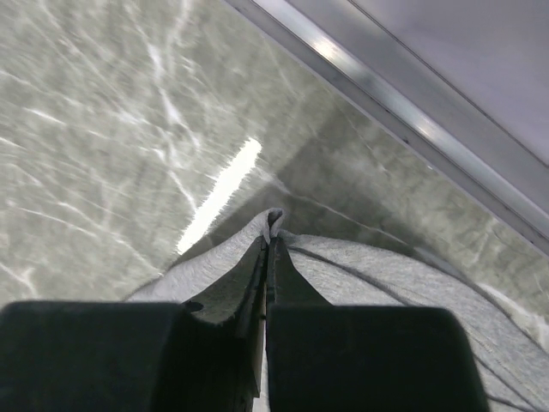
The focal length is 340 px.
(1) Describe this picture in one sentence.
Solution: A black two-fingered gripper pinches a piece of grey fabric above a grey-green marbled surface with white veins, with a metallic strip running across the upper right corner.
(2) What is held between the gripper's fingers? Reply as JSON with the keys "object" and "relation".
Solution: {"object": "grey fabric", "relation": "between the gripper's fingers"}
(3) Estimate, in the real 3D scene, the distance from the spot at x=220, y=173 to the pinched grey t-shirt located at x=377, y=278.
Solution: About 0.113 meters.
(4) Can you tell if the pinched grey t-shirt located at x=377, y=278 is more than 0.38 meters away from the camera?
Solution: No.
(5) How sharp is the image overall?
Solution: It is a little soft and grainy, but the main things are still clear enough to make out.
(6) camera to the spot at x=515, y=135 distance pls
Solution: About 0.198 meters.
